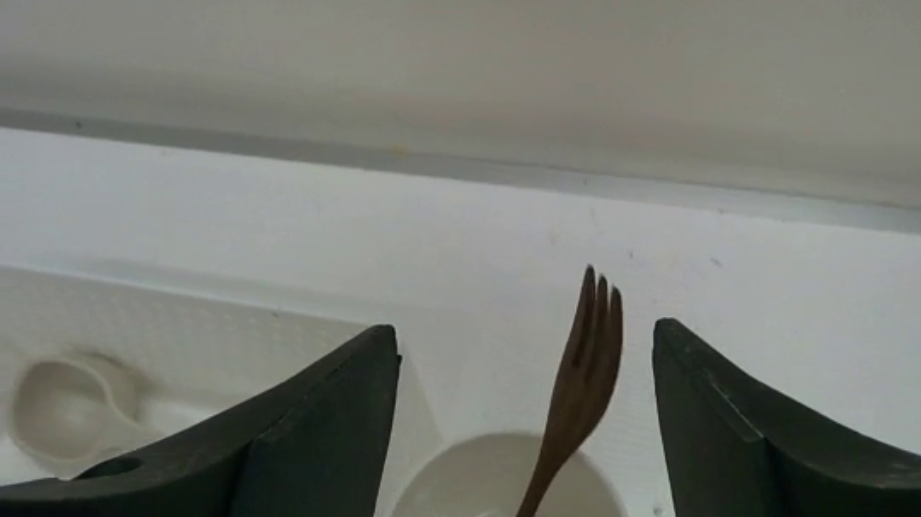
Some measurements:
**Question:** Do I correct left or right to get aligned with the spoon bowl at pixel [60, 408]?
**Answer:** left

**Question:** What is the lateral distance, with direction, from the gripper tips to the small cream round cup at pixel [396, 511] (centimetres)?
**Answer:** 4.2 centimetres left

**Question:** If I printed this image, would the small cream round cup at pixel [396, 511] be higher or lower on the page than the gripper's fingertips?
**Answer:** lower

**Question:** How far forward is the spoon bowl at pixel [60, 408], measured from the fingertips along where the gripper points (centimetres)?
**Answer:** 5.1 centimetres

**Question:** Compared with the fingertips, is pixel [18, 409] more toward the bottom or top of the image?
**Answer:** bottom

